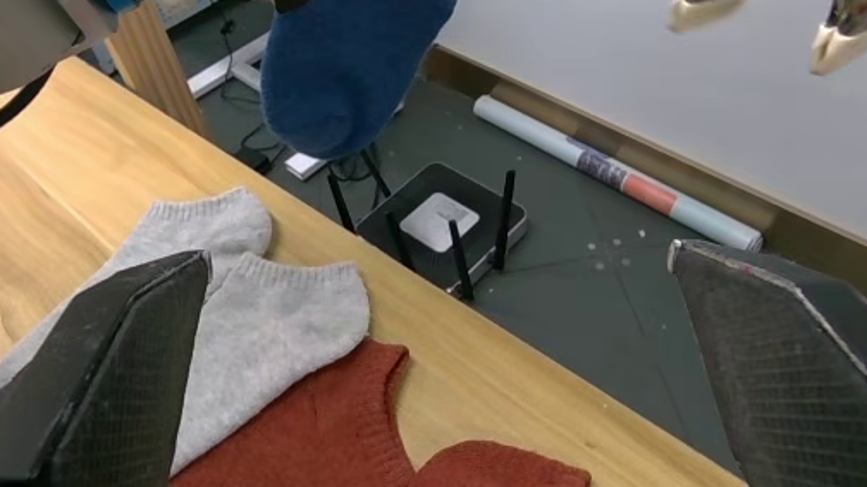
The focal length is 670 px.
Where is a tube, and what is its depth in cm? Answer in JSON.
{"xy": [590, 166], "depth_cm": 122.9}
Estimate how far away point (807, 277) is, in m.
0.08
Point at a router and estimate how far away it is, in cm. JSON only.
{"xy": [444, 224], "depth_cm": 116.2}
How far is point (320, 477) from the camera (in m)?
0.31
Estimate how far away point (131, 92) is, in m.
0.57
